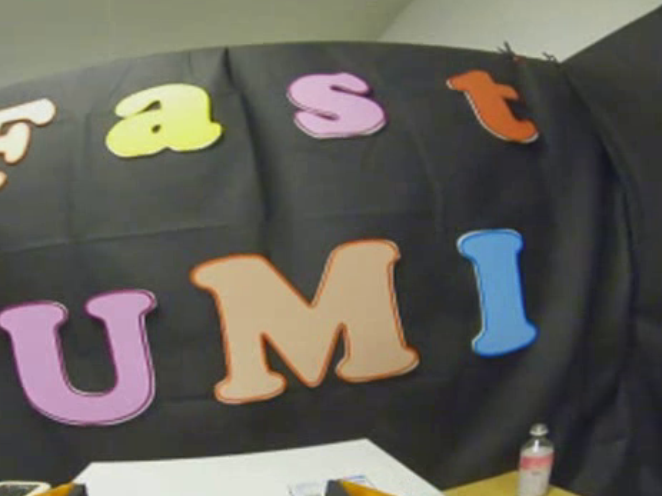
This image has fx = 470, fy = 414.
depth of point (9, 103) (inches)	25.9
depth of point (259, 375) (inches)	25.1
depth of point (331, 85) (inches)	31.5
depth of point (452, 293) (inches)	29.5
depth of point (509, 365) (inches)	28.3
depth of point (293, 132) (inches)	29.7
